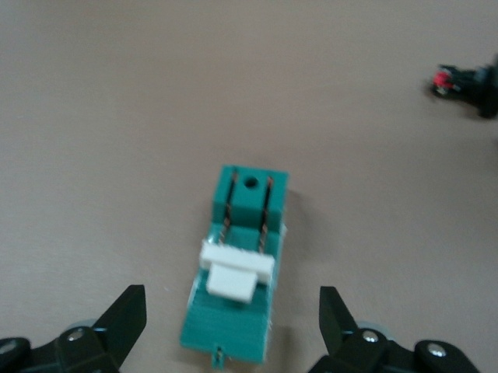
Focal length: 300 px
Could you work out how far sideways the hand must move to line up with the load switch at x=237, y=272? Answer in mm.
right by 3
